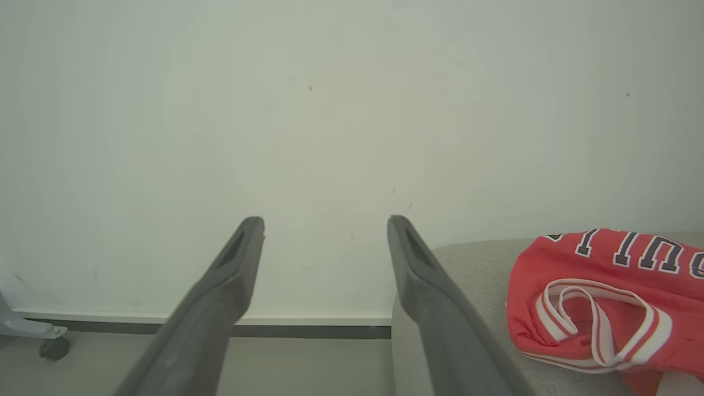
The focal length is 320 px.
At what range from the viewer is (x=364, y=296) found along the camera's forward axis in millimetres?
707

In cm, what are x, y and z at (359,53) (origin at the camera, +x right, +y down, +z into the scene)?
(1.1, -24.9, 53.3)

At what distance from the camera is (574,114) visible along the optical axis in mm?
551

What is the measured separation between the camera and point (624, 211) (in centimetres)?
60.3

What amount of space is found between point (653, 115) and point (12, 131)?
4.201ft

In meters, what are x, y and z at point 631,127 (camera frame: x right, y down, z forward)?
(0.489, -0.124, 0.552)

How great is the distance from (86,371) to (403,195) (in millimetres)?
841

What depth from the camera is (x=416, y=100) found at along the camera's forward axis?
21.92 inches

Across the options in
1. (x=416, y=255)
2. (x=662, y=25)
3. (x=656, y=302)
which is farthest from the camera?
(x=662, y=25)

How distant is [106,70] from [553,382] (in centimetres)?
81.7

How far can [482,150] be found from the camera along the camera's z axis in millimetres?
582

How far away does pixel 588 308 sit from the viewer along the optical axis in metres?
0.281

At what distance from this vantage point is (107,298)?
76.4 cm

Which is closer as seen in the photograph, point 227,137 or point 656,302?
point 656,302

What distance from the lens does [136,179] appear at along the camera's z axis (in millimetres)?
642

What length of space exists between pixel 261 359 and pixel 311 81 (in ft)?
2.027

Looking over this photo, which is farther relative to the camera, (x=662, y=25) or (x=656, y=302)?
(x=662, y=25)

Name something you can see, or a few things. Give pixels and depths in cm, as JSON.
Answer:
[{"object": "seat", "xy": [476, 269], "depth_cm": 42.8}, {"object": "jersey", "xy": [624, 301], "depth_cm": 26.7}]
